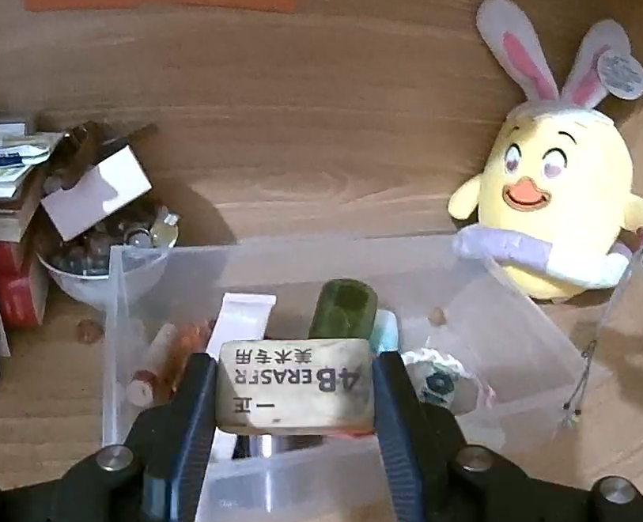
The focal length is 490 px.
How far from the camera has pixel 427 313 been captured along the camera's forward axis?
39.0cm

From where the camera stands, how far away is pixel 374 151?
1.432 feet

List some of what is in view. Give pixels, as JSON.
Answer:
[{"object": "clear plastic box", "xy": [527, 343]}]

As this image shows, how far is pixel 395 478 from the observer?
0.088 m

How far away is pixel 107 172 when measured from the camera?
29.4cm

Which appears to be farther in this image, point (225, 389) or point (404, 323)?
point (404, 323)

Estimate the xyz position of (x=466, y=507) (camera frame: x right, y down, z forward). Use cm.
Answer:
(2.5, 4.1, 7.2)

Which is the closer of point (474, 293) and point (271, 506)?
point (271, 506)

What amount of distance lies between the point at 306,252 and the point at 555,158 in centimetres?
22.4

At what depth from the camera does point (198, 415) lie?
0.094m

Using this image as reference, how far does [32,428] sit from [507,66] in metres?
0.480

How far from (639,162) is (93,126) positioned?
477 mm

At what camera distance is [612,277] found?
13.77 inches

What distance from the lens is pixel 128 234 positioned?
0.321 metres

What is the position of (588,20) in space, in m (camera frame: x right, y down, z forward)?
(0.292, -0.254, 0.419)

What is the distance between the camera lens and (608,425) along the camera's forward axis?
30.6 cm

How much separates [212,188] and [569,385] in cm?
31.1

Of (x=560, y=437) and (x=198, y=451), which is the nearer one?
(x=198, y=451)
